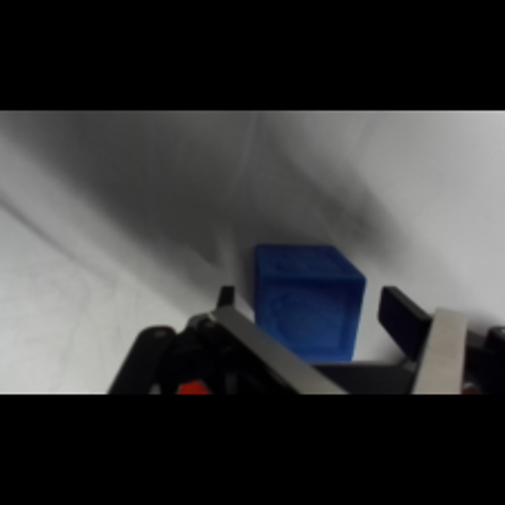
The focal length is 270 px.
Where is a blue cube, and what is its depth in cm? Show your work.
Location: (309, 300)
Opposite edges: (255, 304), (361, 304)
Apparent size = 361 - 255 = 106 px
Actual size: about 5.5 cm
Distance from the camera = focal length * actual size / apparent size = 270 * 5.5 / 106 = 14.0 cm
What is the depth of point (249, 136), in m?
0.16
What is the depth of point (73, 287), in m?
0.19
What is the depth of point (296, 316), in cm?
14.3
